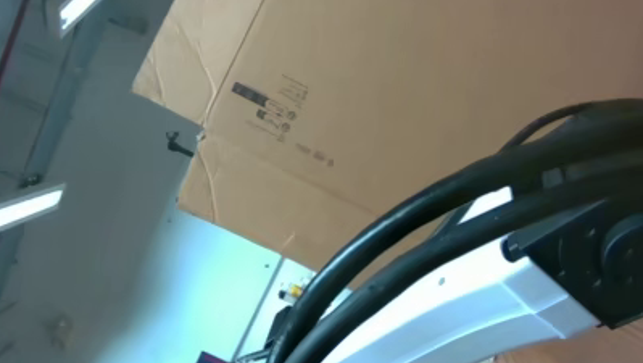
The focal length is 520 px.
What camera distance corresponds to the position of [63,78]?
3.301 m

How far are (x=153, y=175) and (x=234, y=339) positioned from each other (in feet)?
4.017

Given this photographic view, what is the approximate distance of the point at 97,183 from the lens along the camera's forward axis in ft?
11.243

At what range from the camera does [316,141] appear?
96.3cm

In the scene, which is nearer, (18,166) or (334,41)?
(334,41)

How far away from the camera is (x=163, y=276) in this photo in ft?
11.272

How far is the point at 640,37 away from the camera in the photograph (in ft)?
3.145

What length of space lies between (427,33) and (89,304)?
3.257 metres

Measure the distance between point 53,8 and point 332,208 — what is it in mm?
2395

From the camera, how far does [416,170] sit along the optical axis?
96.4 cm

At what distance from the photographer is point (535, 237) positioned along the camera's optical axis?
0.213 m

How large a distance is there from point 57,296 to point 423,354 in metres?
3.764

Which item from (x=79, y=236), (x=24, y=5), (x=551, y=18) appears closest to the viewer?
(x=551, y=18)

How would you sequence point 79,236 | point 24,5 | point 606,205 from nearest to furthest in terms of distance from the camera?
point 606,205 < point 24,5 < point 79,236

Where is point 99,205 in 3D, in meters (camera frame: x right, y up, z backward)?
(-1.511, -0.164, -3.431)

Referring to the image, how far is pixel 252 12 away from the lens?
37.81 inches

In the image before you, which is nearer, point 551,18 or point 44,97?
point 551,18

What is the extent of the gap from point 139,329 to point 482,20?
3.194 metres

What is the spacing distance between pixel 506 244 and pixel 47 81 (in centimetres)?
355.5

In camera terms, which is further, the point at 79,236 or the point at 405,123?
the point at 79,236

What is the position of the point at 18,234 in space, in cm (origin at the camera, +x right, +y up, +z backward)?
(-209.7, -36.7, -343.4)

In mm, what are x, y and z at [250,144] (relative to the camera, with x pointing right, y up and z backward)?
(-133, 68, -964)

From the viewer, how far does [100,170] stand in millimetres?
3424
